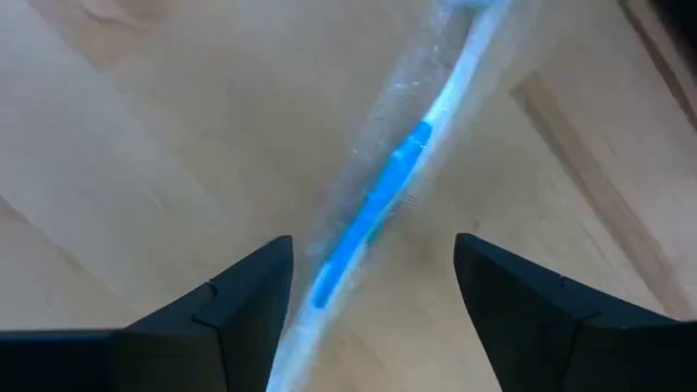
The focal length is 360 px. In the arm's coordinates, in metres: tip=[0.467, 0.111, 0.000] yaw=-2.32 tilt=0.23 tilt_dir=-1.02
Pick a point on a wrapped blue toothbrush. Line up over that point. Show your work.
Wrapped blue toothbrush: at (375, 207)
Spot straight below the gripper: (378, 247)
Offset right in the picture ~ -0.001 m
Offset up in the picture ~ 0.013 m
Picture right, in the arm's axes = (cos(yaw), sin(yaw)) = (cos(-2.32), sin(-2.32)) = (-0.681, -0.732)
Picture up, in the arm's axes = (-sin(yaw), cos(yaw)) = (0.732, -0.681)
Move = offset right * picture right + offset up * picture up = -0.001 * (-0.681, -0.732) + 0.013 * (0.732, -0.681) = (0.010, -0.008) m
Target = tip + move = (0.467, 0.111) + (0.010, -0.008) = (0.477, 0.103) m
Length of the move = sqrt(0.010**2 + (-0.008)**2) = 0.013 m
Lined up already (within 0.02 m)? 0.013 < 0.02, so yes
